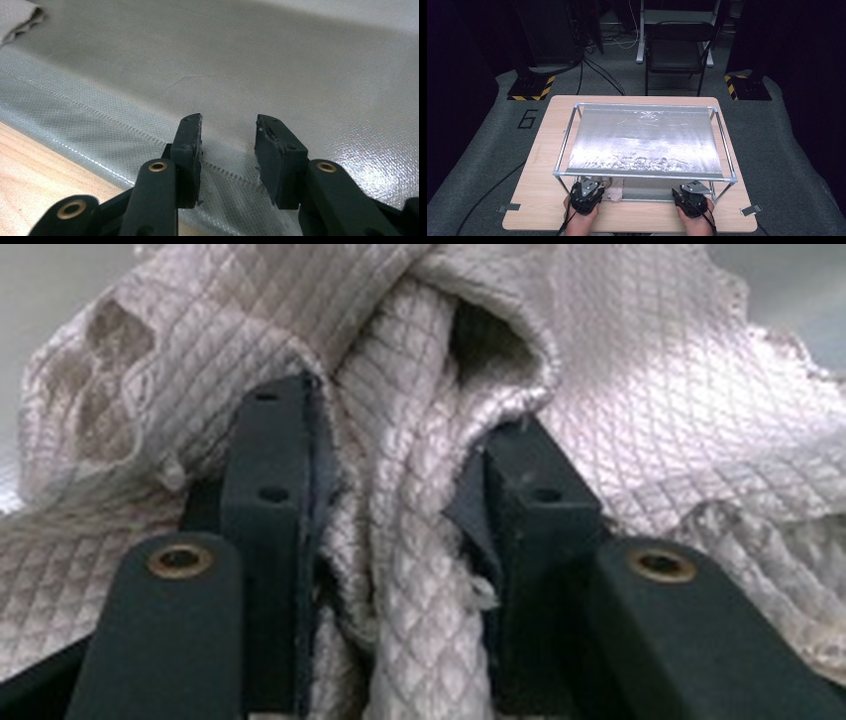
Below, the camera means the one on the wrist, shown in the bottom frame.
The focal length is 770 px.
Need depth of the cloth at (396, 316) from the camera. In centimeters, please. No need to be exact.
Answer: 10 cm
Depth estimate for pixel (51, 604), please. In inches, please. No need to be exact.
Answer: 3 in
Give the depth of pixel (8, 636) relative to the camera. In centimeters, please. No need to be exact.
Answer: 8 cm
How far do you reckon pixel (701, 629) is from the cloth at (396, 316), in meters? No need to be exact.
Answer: 0.05 m
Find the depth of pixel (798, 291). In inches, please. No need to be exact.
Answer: 6 in
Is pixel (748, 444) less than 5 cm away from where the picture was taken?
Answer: no
